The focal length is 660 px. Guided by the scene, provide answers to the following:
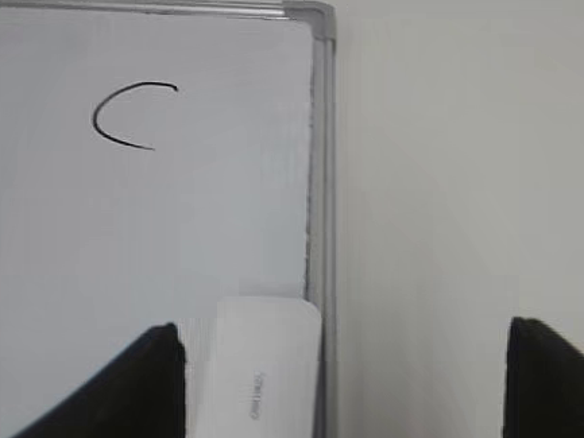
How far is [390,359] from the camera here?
0.405 metres

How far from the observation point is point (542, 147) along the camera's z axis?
50.4 centimetres

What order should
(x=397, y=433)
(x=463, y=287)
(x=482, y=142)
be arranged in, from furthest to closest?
(x=482, y=142)
(x=463, y=287)
(x=397, y=433)

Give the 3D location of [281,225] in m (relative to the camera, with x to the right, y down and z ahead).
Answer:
(-0.007, 0.005, 0.458)

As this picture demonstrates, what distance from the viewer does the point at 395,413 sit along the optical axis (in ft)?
1.262

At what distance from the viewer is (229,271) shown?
43.8cm

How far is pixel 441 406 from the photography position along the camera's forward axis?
0.386 metres

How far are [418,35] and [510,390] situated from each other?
1.696 ft

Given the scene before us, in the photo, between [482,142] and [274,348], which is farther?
[482,142]

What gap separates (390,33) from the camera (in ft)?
1.931

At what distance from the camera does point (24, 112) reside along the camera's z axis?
52.8 centimetres

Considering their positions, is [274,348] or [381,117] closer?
[274,348]

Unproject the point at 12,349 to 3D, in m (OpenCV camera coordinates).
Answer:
(-0.165, 0.078, 0.413)

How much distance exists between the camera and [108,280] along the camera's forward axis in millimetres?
438

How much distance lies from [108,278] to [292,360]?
0.459 feet

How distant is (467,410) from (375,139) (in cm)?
22.2

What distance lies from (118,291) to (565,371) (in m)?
0.371

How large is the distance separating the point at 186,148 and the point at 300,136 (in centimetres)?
8.5

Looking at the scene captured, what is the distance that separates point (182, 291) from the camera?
0.431m

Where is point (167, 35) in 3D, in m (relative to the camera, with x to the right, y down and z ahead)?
(-0.104, -0.156, 0.579)

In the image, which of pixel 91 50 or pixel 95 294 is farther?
pixel 91 50

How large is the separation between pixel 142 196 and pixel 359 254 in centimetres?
15.8

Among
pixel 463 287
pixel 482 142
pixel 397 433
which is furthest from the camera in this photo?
pixel 482 142
